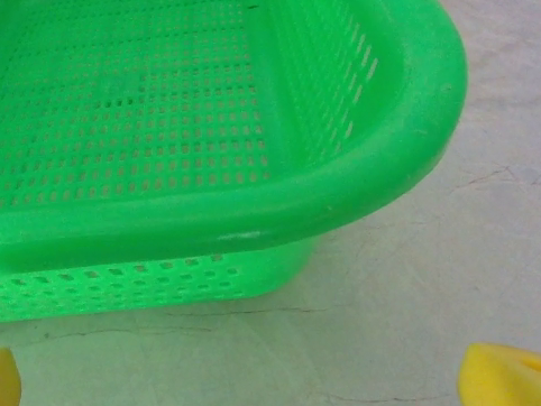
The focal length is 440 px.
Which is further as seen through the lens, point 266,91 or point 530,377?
point 266,91

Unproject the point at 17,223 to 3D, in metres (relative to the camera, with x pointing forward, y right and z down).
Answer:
(0.086, -0.052, 0.004)

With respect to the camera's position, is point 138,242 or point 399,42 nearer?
point 138,242

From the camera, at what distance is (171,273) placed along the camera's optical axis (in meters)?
0.13

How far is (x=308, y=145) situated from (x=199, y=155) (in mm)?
59

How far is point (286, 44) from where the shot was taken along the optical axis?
0.828 feet

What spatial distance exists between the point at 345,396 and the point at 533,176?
14.1 centimetres

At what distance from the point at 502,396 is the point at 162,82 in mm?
241

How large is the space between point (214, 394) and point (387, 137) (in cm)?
11.0

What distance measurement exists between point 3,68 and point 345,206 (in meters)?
0.29

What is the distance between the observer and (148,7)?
330 mm

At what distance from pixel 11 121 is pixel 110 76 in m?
0.07

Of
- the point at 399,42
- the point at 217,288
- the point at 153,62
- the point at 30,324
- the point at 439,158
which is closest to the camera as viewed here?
the point at 439,158

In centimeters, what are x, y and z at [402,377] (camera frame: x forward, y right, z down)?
(16.0, 4.6, 6.2)

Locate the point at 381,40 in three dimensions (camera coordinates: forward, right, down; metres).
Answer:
(0.134, 0.033, -0.048)

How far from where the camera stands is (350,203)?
0.299ft

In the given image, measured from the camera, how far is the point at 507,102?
10.00 inches

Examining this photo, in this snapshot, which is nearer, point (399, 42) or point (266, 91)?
point (399, 42)

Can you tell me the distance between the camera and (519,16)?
1.024 feet

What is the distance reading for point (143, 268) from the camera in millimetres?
124

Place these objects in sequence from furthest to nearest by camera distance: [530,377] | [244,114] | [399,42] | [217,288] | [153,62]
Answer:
[153,62] → [244,114] → [217,288] → [399,42] → [530,377]

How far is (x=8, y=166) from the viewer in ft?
0.74

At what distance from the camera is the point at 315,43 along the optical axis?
198 millimetres
